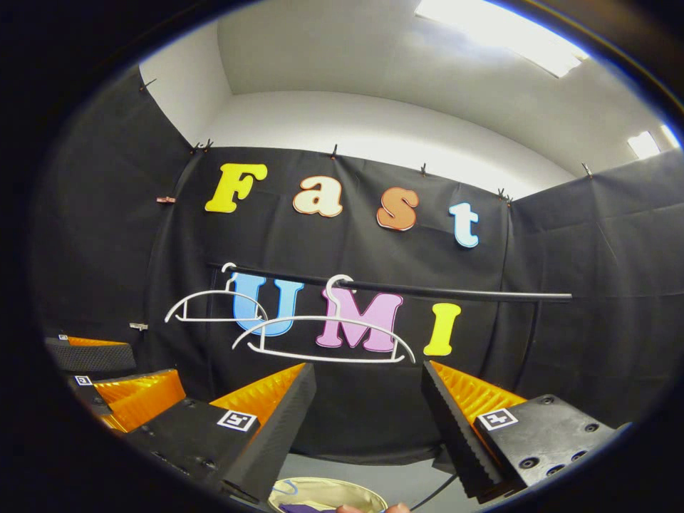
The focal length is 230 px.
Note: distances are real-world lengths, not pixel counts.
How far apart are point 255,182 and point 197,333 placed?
852 mm

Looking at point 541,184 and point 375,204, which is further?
point 541,184

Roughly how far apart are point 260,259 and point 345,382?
69.3 cm

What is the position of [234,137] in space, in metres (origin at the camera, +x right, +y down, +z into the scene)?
(-0.750, -0.907, 1.223)

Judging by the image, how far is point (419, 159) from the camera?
3.903 ft

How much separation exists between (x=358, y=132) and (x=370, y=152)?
1.083ft

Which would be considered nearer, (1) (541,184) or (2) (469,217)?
(2) (469,217)

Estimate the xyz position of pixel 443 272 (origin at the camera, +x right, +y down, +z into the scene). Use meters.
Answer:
(0.468, 0.083, 0.981)

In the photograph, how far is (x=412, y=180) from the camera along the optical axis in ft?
3.532

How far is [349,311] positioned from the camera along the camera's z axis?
0.910 metres

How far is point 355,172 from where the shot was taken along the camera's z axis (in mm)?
1061

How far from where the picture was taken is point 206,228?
0.922 metres

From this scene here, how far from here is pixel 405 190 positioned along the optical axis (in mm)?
1055

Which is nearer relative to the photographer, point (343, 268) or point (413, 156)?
point (343, 268)

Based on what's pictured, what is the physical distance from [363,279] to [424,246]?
0.337 m

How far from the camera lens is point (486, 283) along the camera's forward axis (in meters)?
0.995

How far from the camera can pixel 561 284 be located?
2.187 feet
